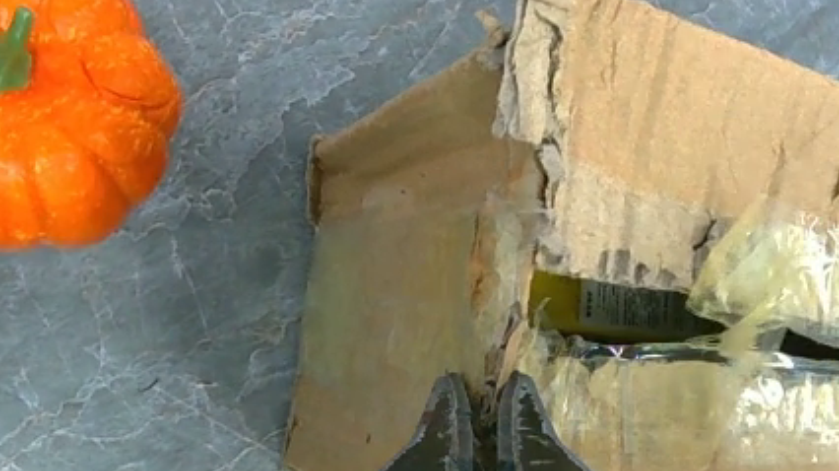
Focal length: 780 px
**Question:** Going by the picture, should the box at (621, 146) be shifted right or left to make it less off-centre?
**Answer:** left

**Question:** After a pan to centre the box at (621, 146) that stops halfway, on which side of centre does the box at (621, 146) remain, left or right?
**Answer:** right

